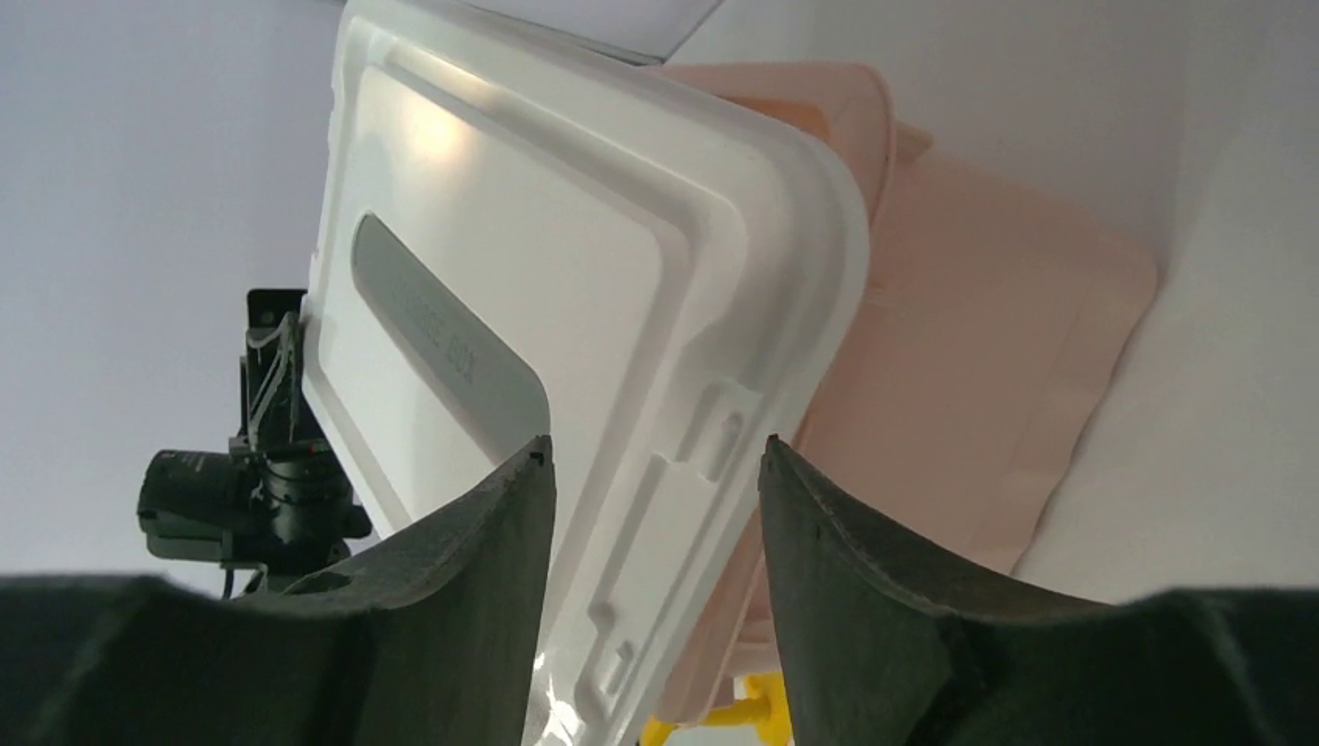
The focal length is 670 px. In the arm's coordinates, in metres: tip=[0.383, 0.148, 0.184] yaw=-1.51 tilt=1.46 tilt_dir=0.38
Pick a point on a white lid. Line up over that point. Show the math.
White lid: at (588, 268)
Where the gripper would land: (658, 449)
Gap right in the image: about -0.003 m
Gap up in the image: about 0.043 m
Image right, in the arm's axes = (cos(yaw), sin(yaw)) = (cos(-1.51), sin(-1.51)) = (0.061, -0.998)
Image up, in the arm's axes = (-sin(yaw), cos(yaw)) = (0.998, 0.061)
Move = gap right * image right + gap up * image up = -0.003 * (0.061, -0.998) + 0.043 * (0.998, 0.061) = (0.043, 0.006) m
Target = tip + move = (0.383, 0.148) + (0.043, 0.006) = (0.426, 0.154) m
Length of the move = sqrt(0.043^2 + 0.006^2) = 0.043 m
Already lined up (within 0.02 m)? 0.043 >= 0.02, so no
